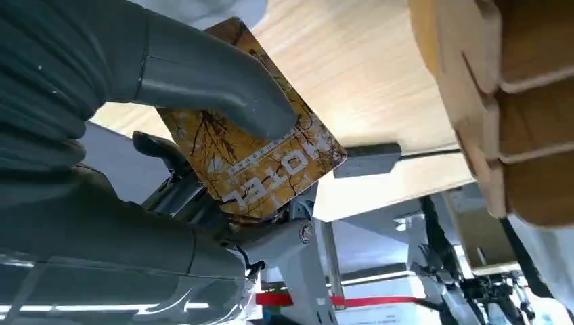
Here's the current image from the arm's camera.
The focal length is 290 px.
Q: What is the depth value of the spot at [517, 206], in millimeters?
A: 113
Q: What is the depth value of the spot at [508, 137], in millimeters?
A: 96
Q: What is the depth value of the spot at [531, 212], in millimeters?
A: 111
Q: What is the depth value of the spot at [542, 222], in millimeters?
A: 108
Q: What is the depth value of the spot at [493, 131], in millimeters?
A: 92
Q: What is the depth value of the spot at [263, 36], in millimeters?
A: 185
